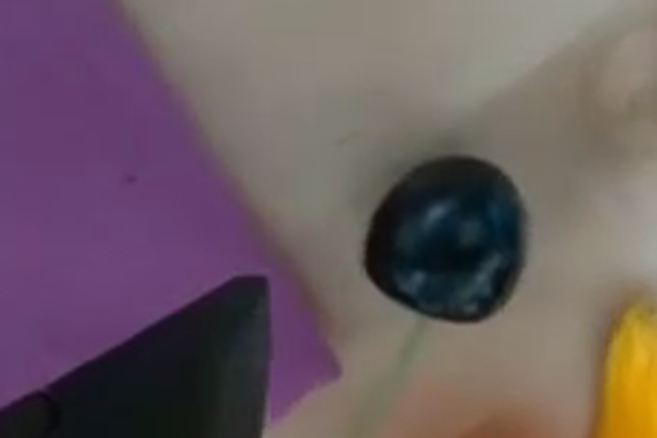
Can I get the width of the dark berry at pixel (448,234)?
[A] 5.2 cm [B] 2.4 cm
B
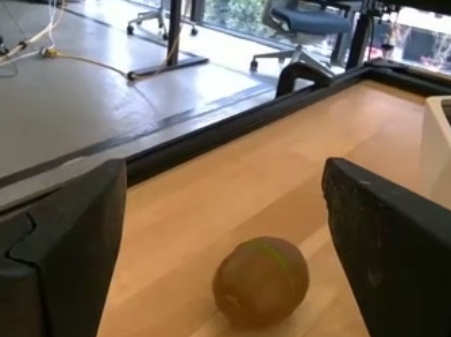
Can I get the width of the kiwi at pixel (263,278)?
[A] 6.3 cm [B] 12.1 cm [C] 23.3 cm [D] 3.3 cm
A
